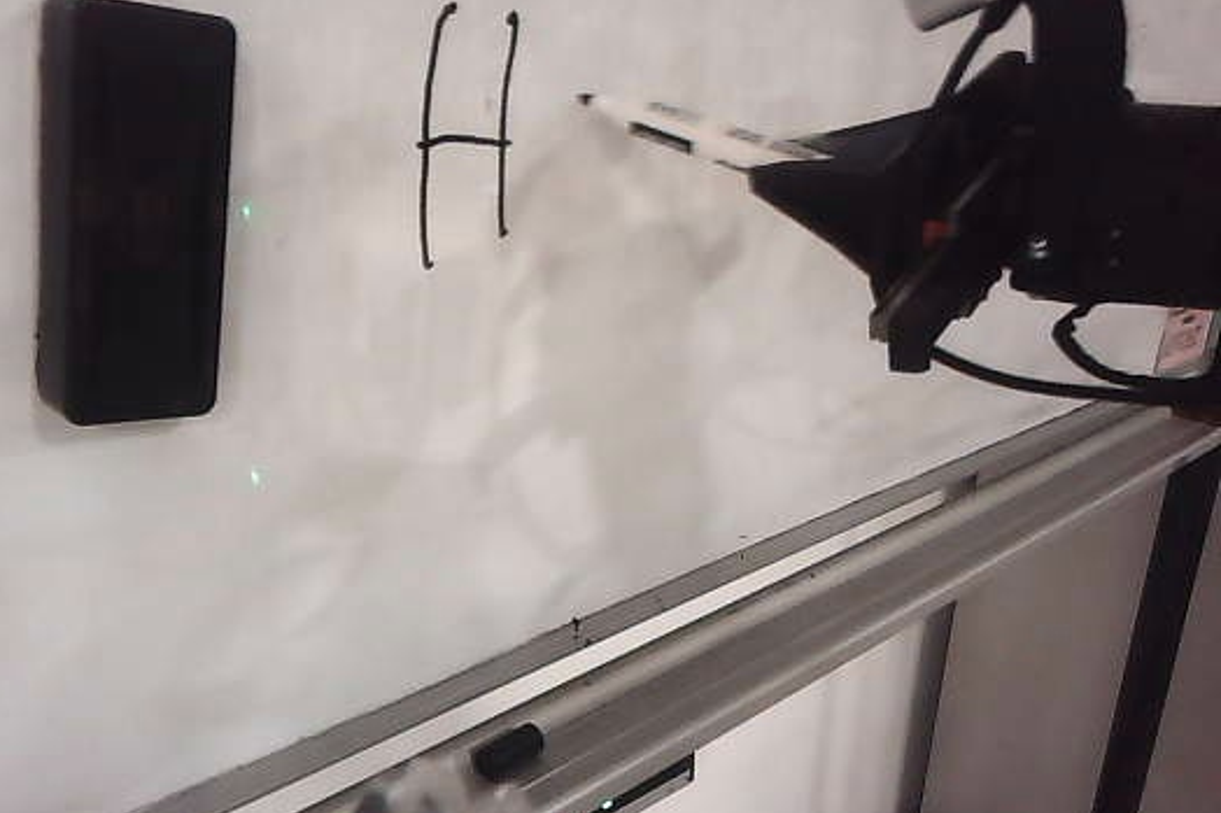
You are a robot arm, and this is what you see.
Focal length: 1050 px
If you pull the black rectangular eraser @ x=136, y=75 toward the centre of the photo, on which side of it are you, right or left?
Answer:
right
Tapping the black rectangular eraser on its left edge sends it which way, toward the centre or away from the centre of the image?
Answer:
toward the centre
